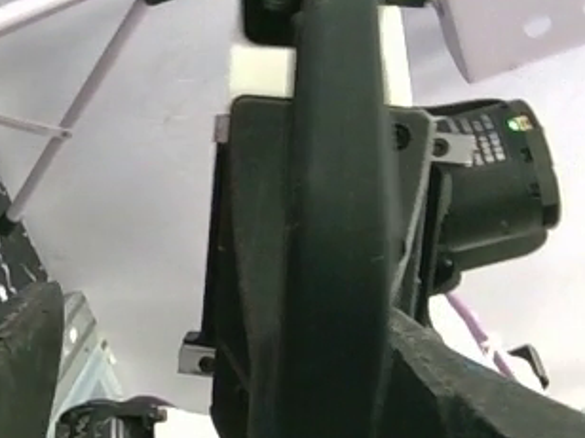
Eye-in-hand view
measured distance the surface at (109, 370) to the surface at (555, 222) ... 62.2cm
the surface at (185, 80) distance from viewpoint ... 69.9cm
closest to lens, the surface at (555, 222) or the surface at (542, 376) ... The surface at (555, 222)
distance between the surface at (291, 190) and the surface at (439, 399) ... 3.3cm
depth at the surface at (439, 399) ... 9.4cm
